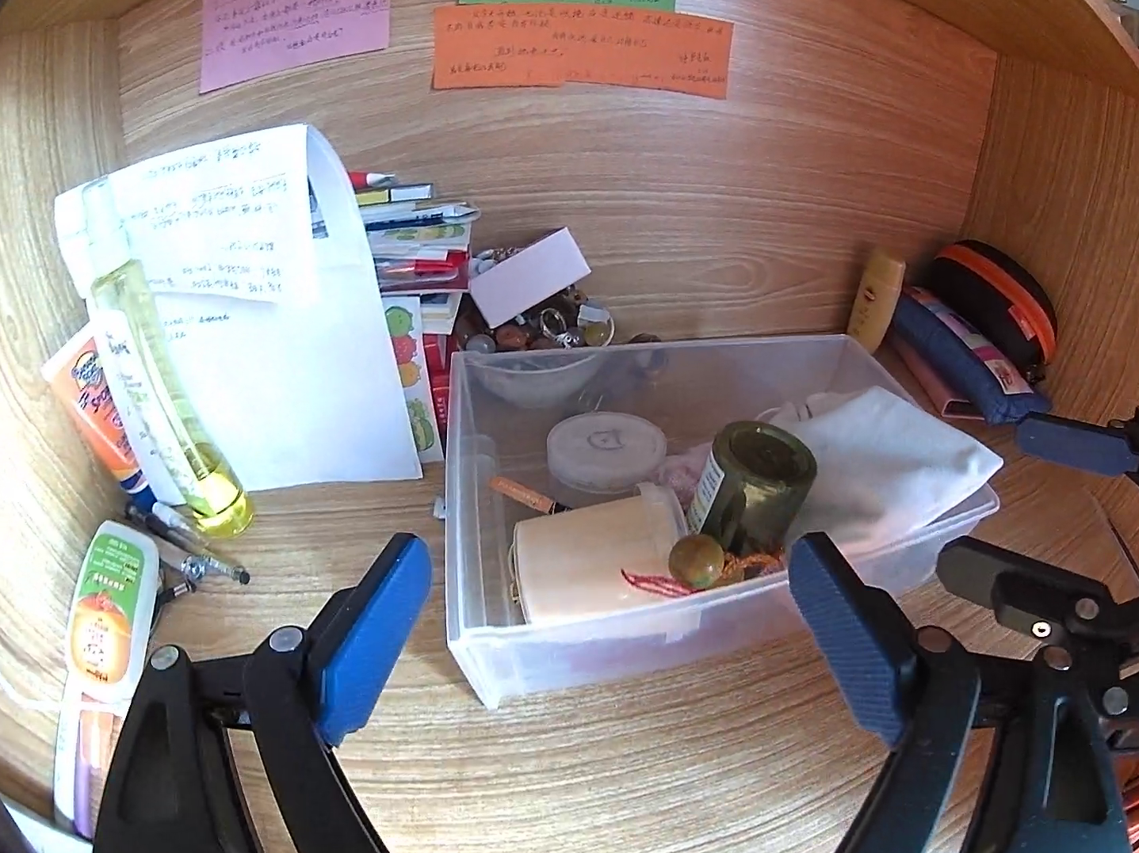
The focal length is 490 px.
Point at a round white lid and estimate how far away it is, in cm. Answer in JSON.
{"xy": [599, 453], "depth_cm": 25.2}
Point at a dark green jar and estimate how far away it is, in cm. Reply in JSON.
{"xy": [758, 478], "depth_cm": 16.0}
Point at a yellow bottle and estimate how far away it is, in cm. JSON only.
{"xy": [212, 503], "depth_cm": 20.8}
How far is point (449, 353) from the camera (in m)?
0.271
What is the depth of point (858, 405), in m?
0.191
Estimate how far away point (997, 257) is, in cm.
33.6
